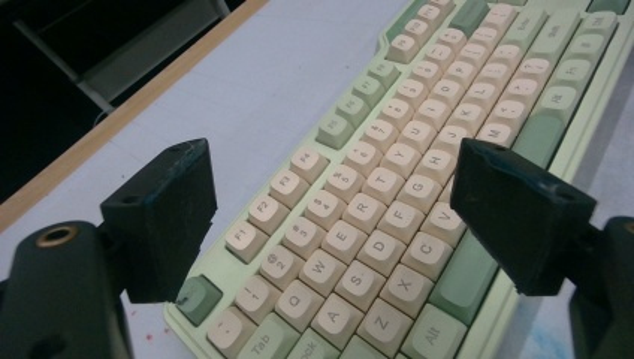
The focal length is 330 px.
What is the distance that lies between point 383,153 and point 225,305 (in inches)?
4.63

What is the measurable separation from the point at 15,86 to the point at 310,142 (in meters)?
1.58

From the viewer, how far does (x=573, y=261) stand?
70 millimetres

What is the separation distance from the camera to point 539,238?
0.07m

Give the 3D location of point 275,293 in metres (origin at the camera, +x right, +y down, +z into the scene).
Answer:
(-0.020, 0.054, 0.155)

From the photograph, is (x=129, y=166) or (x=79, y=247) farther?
(x=129, y=166)

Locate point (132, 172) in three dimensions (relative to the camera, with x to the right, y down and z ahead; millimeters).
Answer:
(-174, -7, 303)

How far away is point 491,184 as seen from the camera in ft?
0.28

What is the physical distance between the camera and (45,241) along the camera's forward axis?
6.5 centimetres

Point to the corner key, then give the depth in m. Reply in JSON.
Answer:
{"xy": [195, 296], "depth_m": 0.158}

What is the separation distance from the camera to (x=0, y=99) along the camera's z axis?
1.23 m

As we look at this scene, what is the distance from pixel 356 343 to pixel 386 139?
0.11 meters

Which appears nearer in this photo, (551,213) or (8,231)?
(551,213)

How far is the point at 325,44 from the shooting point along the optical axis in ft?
1.09

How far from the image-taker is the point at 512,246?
0.263 ft

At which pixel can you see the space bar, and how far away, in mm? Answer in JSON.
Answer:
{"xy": [467, 265], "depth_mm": 138}

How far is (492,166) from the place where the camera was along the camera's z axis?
8.5 cm
